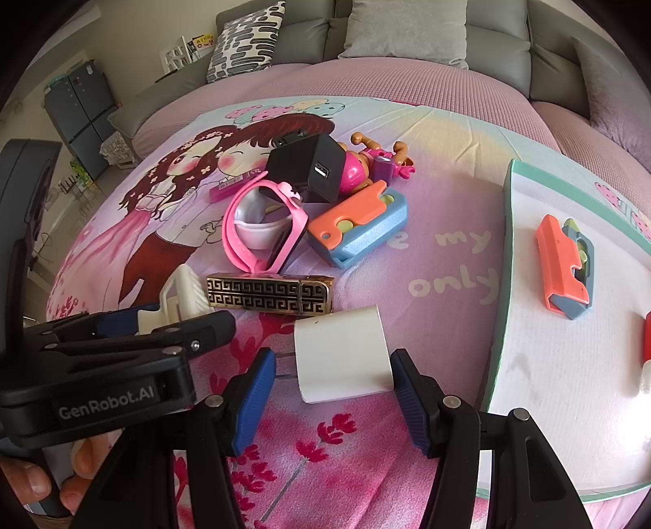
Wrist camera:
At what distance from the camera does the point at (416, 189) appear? 18.5 centimetres
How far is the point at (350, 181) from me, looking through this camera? 17.1 centimetres
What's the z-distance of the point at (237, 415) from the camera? 7.1 centimetres
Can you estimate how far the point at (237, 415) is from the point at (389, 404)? 7.6 centimetres
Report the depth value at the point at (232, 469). 10.3 centimetres
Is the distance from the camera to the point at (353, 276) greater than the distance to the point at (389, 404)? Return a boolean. true
